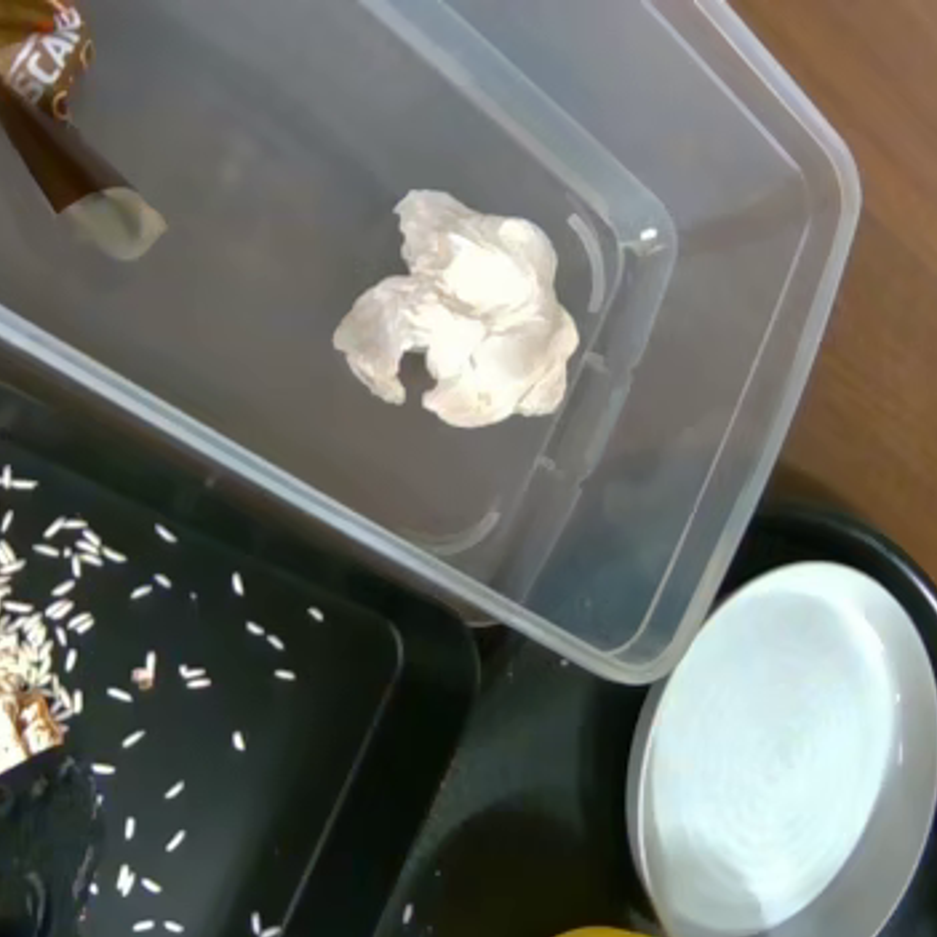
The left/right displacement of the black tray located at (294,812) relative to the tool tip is 7.6 cm left.
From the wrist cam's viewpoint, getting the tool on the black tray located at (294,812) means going down.
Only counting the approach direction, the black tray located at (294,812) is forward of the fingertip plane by 13.7 cm.
